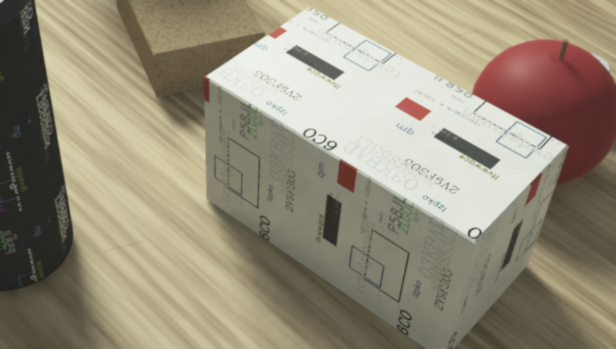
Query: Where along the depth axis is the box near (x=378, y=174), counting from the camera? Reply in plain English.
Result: Depth: 35.5 cm.
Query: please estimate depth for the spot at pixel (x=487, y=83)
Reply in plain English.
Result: That's 43.4 cm.
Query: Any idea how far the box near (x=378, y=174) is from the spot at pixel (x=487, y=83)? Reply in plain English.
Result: My estimate is 10.4 cm.
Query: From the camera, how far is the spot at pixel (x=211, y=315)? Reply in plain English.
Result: It's 39.5 cm away.
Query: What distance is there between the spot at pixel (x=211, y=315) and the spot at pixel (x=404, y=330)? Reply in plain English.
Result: It comes to 7.8 cm.
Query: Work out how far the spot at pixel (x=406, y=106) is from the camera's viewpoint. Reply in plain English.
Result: About 38.3 cm.
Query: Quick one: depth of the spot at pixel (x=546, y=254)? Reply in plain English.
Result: I'd say 42.9 cm.
